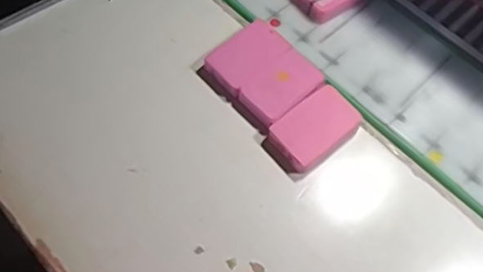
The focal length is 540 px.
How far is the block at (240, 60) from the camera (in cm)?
48.7
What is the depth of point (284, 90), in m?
0.463
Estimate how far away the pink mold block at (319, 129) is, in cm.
44.8
